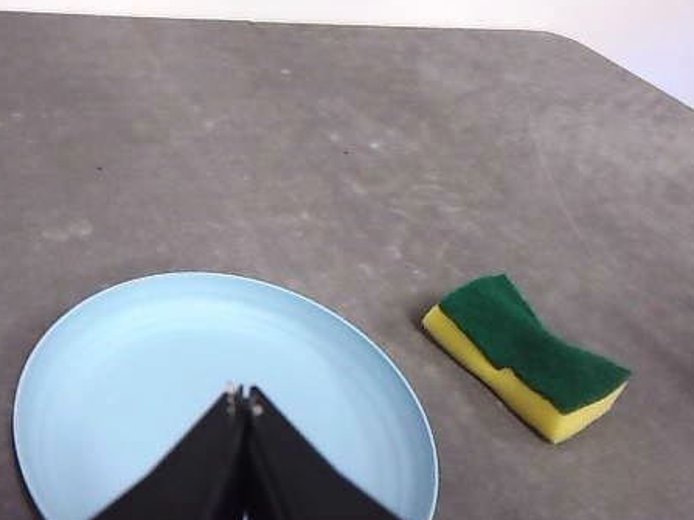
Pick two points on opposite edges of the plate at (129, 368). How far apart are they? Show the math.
True span ≈ 20.1 cm
Opposite edges: (14, 406), (416, 401)
Span in the image = sqrt((416 - 14)^2 + (406 - 401)^2) = 402 px
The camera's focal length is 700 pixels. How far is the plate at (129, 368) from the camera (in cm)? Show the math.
Depth = focal length * true span / span in the image = 700 * 20.1 / 402 = 35.0 cm
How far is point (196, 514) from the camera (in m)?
0.086
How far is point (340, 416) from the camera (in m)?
0.378
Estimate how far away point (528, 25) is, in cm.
107.6
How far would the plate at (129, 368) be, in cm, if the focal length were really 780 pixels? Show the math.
Depth = focal length * true span / span in the image = 780 * 20.1 / 402 = 39.0 cm
